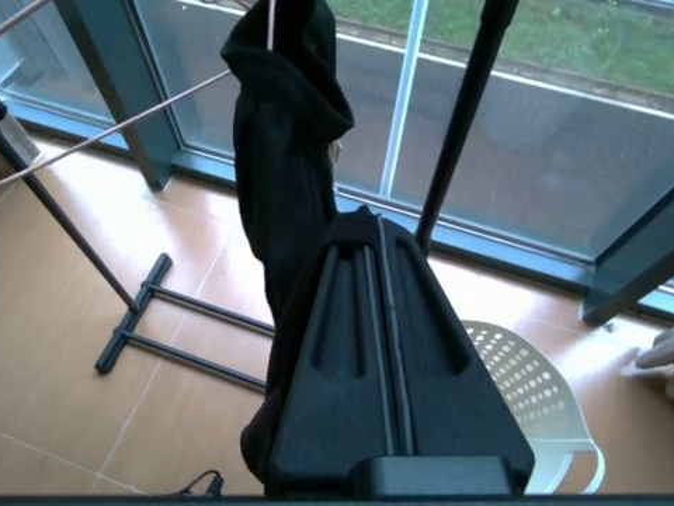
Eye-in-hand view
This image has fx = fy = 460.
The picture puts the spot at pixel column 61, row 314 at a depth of 1.35 metres.
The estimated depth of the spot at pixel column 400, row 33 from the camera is 1.00 metres.
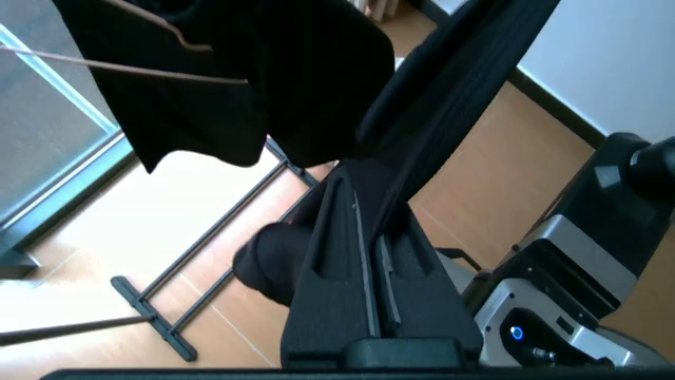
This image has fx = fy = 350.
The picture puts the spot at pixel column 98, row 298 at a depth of 1.21 metres.
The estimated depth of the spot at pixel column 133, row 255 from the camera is 1.26 metres.
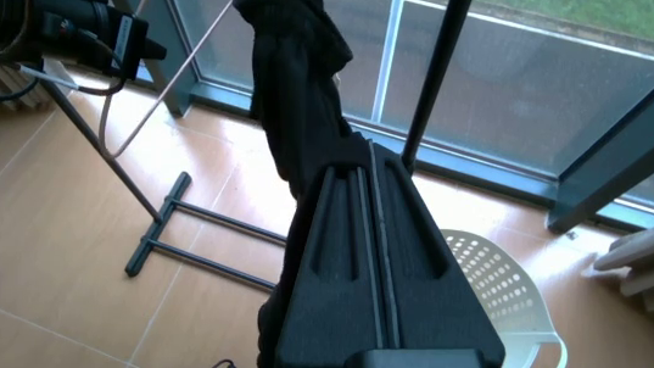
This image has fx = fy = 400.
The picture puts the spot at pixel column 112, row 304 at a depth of 1.26 metres.
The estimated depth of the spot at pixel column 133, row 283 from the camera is 1.29 metres.
